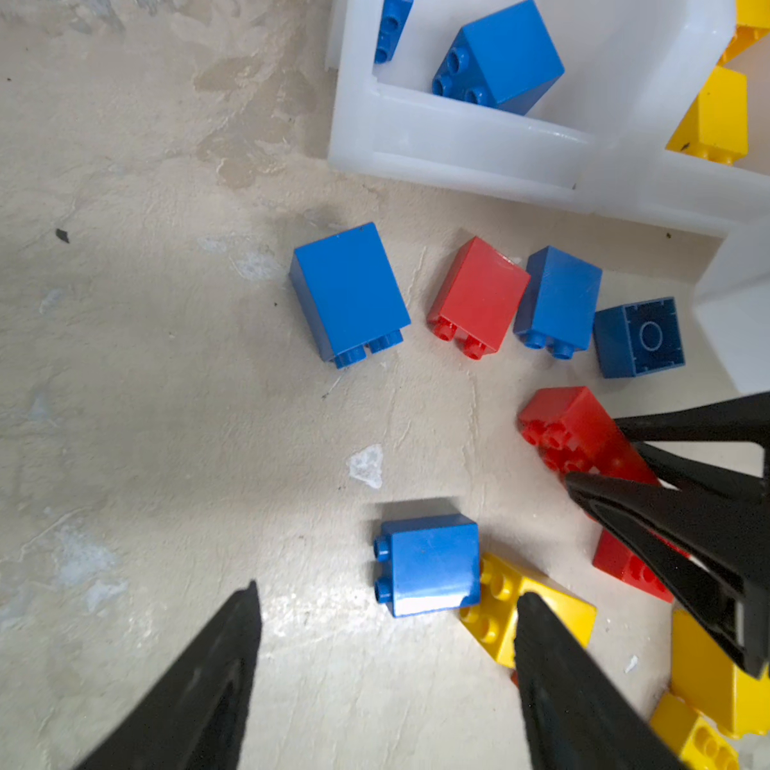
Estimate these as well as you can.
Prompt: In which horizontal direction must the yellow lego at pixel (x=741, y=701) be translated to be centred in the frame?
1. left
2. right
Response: 1

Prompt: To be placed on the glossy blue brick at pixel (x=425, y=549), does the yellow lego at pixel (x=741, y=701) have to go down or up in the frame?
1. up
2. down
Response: 1

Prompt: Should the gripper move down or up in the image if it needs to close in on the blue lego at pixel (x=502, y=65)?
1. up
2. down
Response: 1

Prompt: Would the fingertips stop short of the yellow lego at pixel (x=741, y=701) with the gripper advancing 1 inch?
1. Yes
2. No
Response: 1

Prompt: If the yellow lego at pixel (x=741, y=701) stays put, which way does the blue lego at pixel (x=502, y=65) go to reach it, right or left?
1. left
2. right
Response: 2

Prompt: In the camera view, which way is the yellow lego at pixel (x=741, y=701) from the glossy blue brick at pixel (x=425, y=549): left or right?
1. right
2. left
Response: 1

